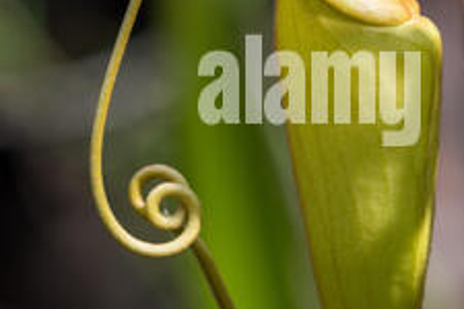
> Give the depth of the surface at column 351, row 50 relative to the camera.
approx. 38.1 cm
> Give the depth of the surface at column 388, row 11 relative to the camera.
approx. 38.0 cm
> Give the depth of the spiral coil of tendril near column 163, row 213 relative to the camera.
approx. 38.2 cm
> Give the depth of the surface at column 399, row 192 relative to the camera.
approx. 37.9 cm
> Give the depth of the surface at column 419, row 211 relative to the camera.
approx. 38.0 cm
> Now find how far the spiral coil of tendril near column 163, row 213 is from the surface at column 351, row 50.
approx. 5.1 cm
